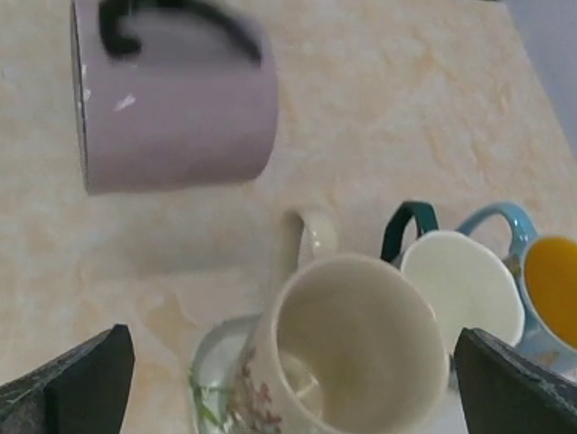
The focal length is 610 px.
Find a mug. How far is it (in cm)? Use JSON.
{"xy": [338, 371], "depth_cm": 35.9}
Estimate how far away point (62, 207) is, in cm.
40.1
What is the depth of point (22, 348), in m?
0.358
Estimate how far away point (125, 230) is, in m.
0.412
